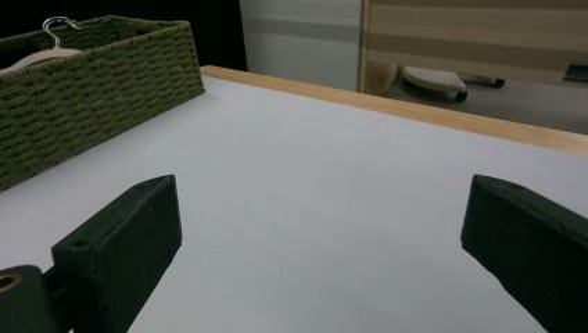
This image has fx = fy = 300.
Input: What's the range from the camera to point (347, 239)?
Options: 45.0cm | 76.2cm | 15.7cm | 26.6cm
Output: 26.6cm
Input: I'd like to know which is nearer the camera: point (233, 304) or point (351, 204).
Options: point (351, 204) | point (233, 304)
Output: point (233, 304)
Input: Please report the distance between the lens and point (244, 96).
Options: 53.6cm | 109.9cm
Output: 53.6cm
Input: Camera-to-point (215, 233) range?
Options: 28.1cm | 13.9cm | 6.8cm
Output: 28.1cm
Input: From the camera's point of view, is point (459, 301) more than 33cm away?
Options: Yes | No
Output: No
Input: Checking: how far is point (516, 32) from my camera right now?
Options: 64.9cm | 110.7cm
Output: 110.7cm
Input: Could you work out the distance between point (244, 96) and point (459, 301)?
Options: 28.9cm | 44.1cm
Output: 44.1cm
